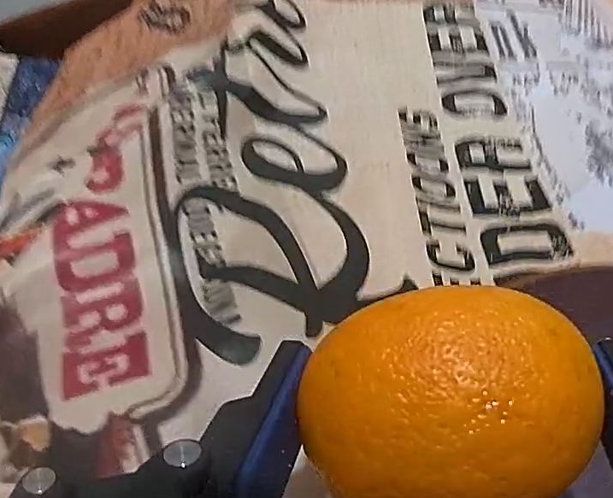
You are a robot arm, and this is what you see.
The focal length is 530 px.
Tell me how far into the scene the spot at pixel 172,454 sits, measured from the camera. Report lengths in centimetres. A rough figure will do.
8 cm
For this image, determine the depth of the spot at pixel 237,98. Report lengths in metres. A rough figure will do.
0.29 m
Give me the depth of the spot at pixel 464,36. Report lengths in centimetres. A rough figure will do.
33 cm
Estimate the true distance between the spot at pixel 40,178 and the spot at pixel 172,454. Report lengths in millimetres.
272 mm
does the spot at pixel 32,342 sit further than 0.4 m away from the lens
no
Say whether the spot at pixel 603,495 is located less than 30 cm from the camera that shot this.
yes
